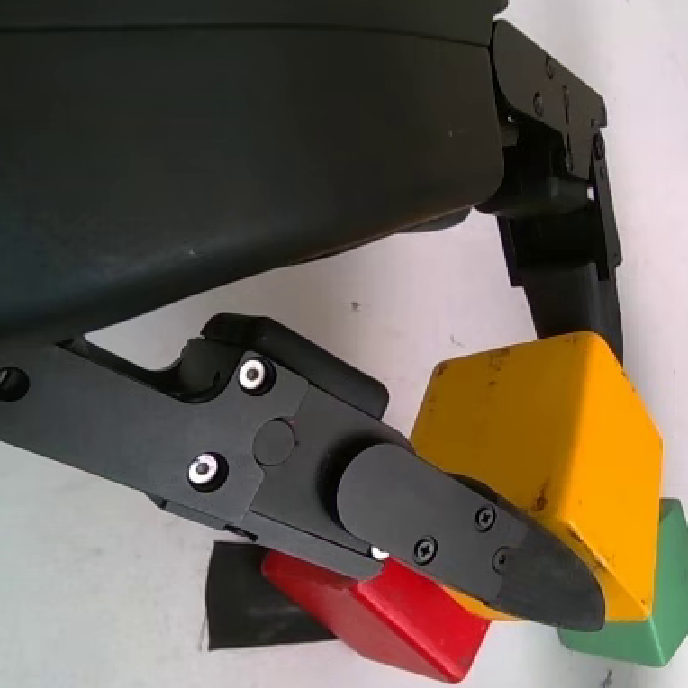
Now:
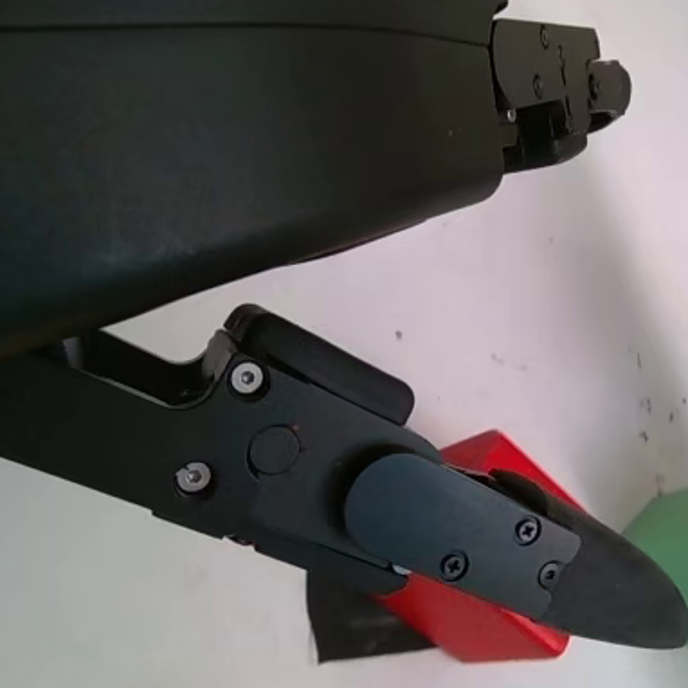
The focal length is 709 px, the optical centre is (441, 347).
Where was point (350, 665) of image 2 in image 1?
[243, 653]
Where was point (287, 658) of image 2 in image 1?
[179, 643]
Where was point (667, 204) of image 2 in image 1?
[670, 187]
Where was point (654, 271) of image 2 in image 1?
[640, 259]
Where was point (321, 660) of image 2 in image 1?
[212, 647]
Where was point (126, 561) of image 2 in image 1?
[15, 534]
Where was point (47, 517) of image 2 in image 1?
out of view
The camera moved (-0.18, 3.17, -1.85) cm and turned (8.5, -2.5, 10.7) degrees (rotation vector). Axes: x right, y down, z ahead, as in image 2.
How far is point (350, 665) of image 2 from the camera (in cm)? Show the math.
Match in image 1: (243, 653)
Lens distortion: small
Without the rotation = (243, 653) rotated by (-8.5, 2.5, -10.7) degrees = (335, 815)
Disparity in y = 815 - 665 = 150 px
Pixels from centre = 815 - 347 = 468 px
Depth = (focal length * move down - pixels from centre * move ahead) / disparity = (709 * 3.17 - 468 * (-1.85)) / 150 = (2247.53 - (-865.8)) / 150 = 3113.33 / 150 = 20.8 cm
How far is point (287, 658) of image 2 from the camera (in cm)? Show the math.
Match in image 1: (179, 643)
Lens distortion: small
Without the rotation = (179, 643) rotated by (-8.5, 2.5, -10.7) degrees = (267, 815)
Disparity in y = 815 - 658 = 157 px
Pixels from centre = 815 - 347 = 468 px
Depth = (focal length * move down - pixels from centre * move ahead) / disparity = (709 * 3.17 - 468 * (-1.85)) / 157 = (2247.53 - (-865.8)) / 157 = 3113.33 / 157 = 19.8 cm
